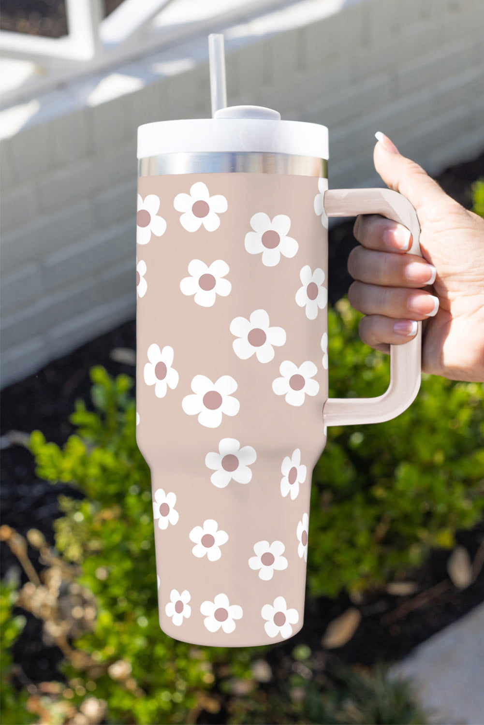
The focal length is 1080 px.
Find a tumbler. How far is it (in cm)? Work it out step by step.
Position in the image: (242, 363)
Edges: (234, 646), (249, 106)
Size in pixels = √((249 - 234)² + (646 - 106)²) = 540 px
Actual size ≈ 27.7 cm
Distance = focal length × actual size / size in pixels = 1080 × 27.7 / 540 = 55.4 cm
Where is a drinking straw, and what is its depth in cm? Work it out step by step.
Position in the image: (217, 72)
Edges: (212, 117), (214, 33)
Size in pixels = √((214 - 212)² + (117 - 33)²) = 84 px
Actual size ≈ 4.4 cm
Distance = focal length × actual size / size in pixels = 1080 × 4.4 / 84 = 56.6 cm
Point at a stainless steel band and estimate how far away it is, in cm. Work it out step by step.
Position in the image: (232, 165)
Edges: (138, 163), (327, 165)
Size in pixels = √((327 - 138)² + (165 - 163)²) = 189 px
Actual size ≈ 9.3 cm
Distance = focal length × actual size / size in pixels = 1080 × 9.3 / 189 = 53.1 cm
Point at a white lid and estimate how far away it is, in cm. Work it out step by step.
Position in the image: (233, 135)
Edges: (138, 135), (327, 133)
Size in pixels = √((327 - 138)² + (135 - 133)²) = 189 px
Actual size ≈ 9.4 cm
Distance = focal length × actual size / size in pixels = 1080 × 9.4 / 189 = 53.7 cm
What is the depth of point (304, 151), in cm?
54.5
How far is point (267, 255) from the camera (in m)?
0.540
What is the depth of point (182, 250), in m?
0.543
